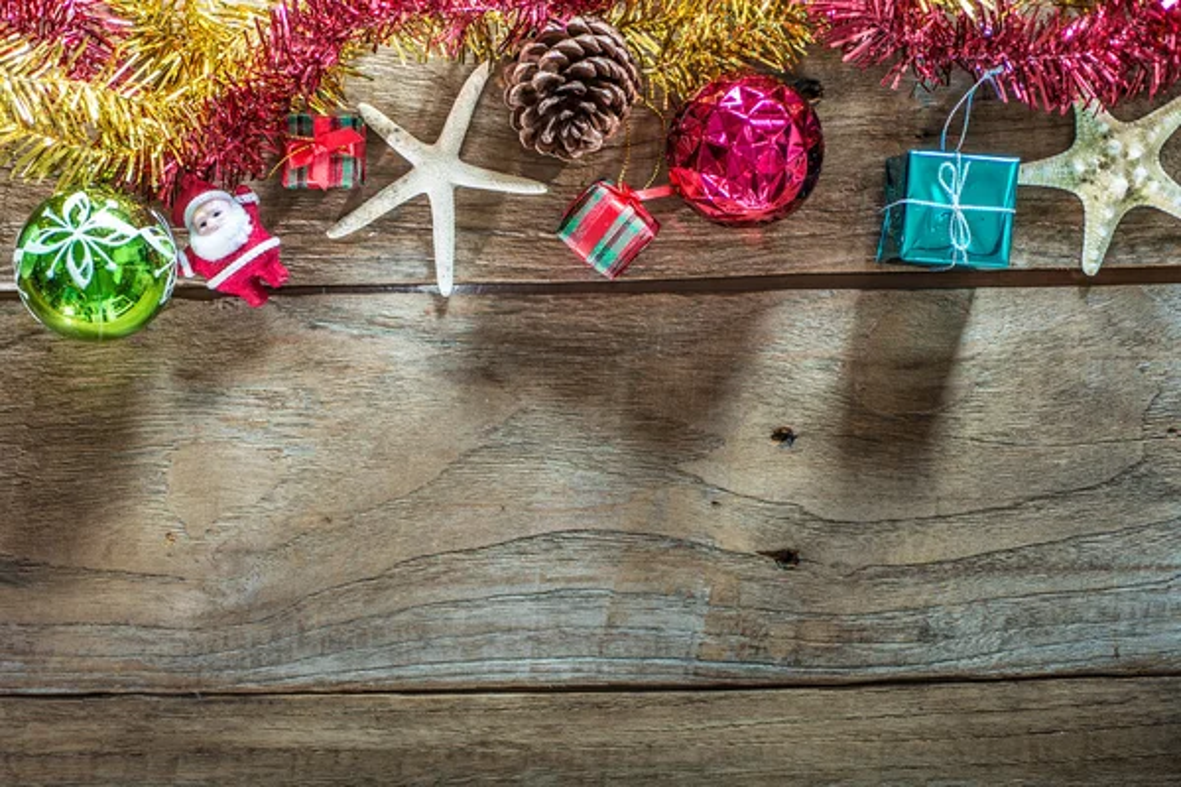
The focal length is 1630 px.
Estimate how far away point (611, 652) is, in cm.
66.9
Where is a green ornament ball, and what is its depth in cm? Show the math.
Pixel: (95, 262)
Opposite edges: (12, 260), (176, 264)
Apparent span = √((176 − 12)² + (264 − 260)²) = 164 px
True span ≈ 5.9 cm
Distance = focal length × true span / apparent span = 1630 × 5.9 / 164 = 58.6 cm
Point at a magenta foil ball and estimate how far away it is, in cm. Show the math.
Pixel: (746, 150)
Opposite edges: (670, 178), (819, 124)
Apparent span = √((819 − 670)² + (178 − 124)²) = 158 px
True span ≈ 5.9 cm
Distance = focal length × true span / apparent span = 1630 × 5.9 / 158 = 60.9 cm
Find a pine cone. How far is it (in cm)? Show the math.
Pixel: (571, 87)
Opposite edges: (532, 148), (613, 28)
Apparent span = √((613 − 532)² + (148 − 28)²) = 145 px
True span ≈ 5.3 cm
Distance = focal length × true span / apparent span = 1630 × 5.3 / 145 = 59.6 cm
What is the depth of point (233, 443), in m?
0.657
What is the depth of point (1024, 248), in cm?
65.7
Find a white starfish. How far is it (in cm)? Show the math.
Pixel: (435, 176)
Opposite edges: (343, 237), (487, 63)
Apparent span = √((487 − 343)² + (237 − 63)²) = 226 px
True span ≈ 8.8 cm
Distance = focal length × true span / apparent span = 1630 × 8.8 / 226 = 63.5 cm
